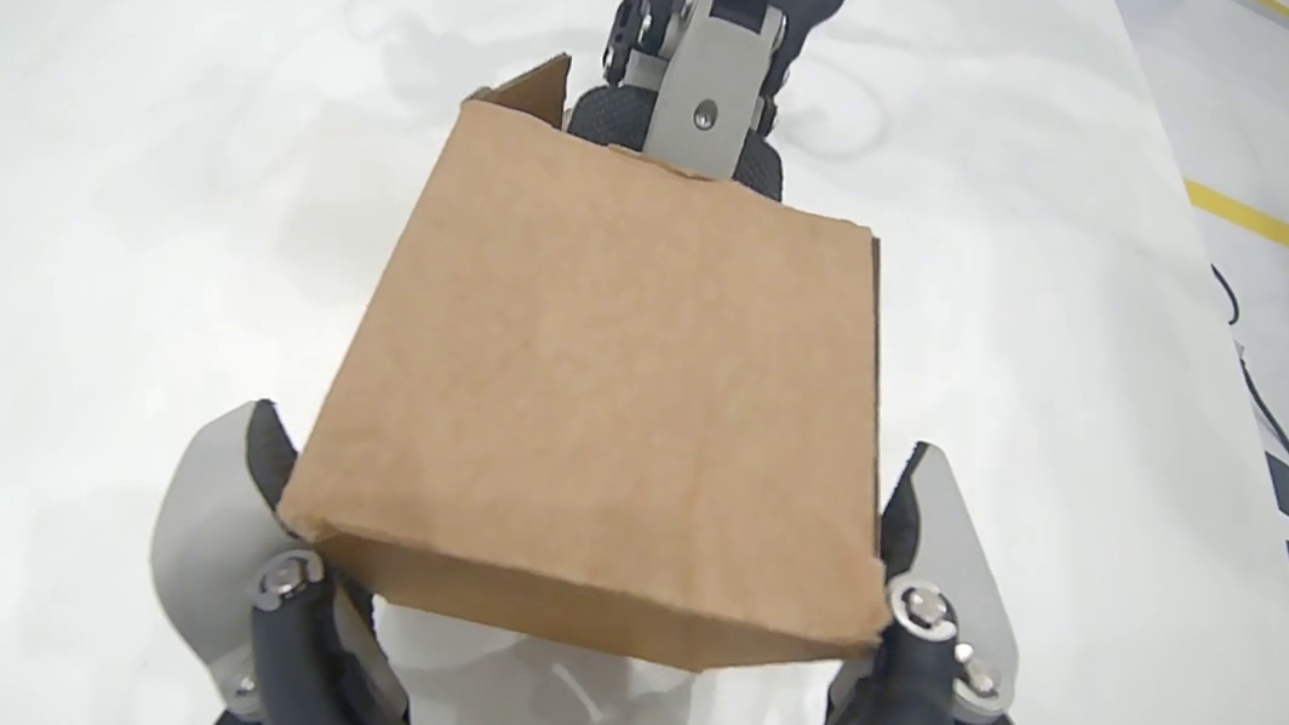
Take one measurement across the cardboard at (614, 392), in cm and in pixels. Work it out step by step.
Actual size ≈ 8.1 cm
Endpoints: (379, 284), (876, 512)
Size in the image = √((876 - 379)² + (512 - 284)²) = 547 px
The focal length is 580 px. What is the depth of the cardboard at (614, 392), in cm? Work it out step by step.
Depth = focal length · actual size / size in the image = 580 · 8.1 / 547 = 8.6 cm
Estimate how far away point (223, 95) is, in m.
0.194
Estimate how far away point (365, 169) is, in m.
0.193
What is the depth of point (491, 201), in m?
0.094
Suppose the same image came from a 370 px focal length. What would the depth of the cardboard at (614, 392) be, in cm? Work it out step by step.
Depth = focal length · actual size / size in the image = 370 · 8.1 / 547 = 5.5 cm
